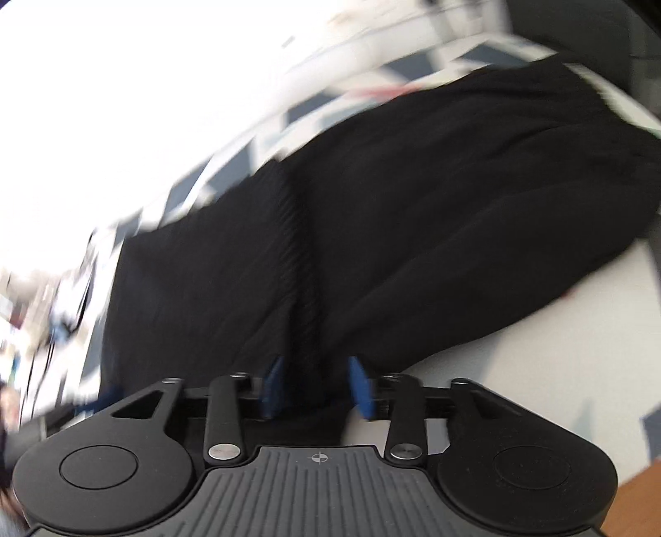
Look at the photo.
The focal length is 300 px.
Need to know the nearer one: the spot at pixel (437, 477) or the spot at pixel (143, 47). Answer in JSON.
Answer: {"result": "spot at pixel (437, 477)"}
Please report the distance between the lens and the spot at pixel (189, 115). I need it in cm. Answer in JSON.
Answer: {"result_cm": 40.9}
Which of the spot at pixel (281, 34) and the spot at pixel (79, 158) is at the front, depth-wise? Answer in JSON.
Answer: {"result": "spot at pixel (281, 34)"}
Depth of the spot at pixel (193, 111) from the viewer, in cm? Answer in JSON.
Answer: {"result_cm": 40.4}
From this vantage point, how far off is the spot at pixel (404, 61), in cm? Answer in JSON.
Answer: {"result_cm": 37.7}
